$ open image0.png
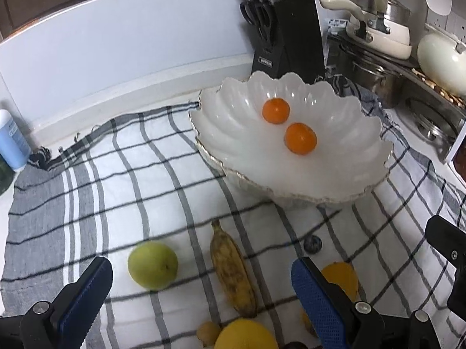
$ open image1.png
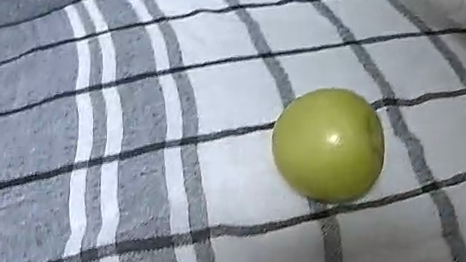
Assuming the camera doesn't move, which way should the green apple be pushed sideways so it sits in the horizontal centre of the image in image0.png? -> Right.
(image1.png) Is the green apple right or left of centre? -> Right.
